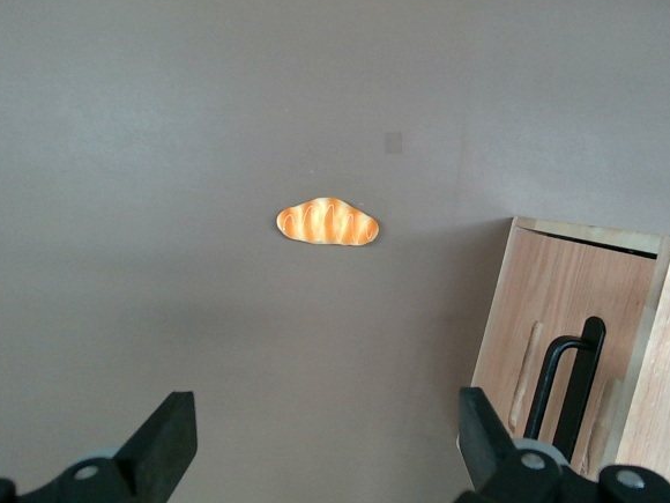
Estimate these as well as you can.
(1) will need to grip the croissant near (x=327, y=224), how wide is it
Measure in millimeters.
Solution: 61 mm.
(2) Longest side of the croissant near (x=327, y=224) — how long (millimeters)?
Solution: 135 mm.
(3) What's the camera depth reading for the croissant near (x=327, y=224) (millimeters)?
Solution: 586 mm.
